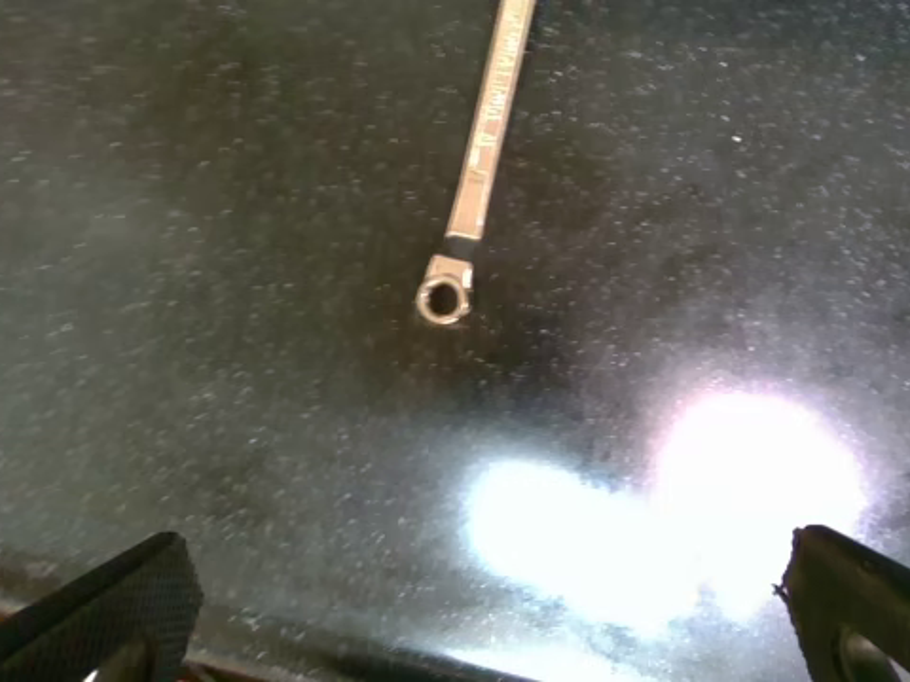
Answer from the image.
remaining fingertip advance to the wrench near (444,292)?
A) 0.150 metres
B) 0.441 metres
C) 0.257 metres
A)
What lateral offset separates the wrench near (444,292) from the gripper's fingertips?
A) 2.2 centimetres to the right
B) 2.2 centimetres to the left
B)
